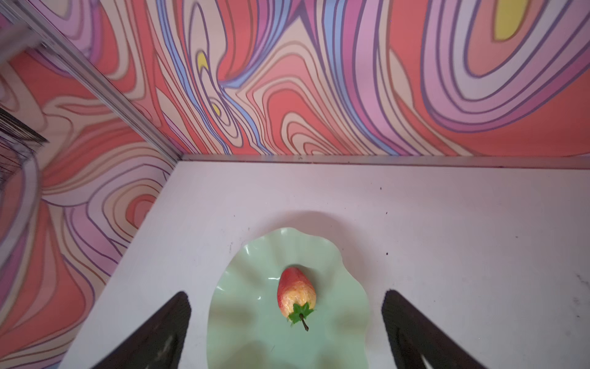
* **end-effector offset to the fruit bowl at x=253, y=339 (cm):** 4.7 left, 25.9 down and 12.4 forward
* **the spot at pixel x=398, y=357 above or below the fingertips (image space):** below
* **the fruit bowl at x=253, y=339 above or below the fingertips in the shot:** below
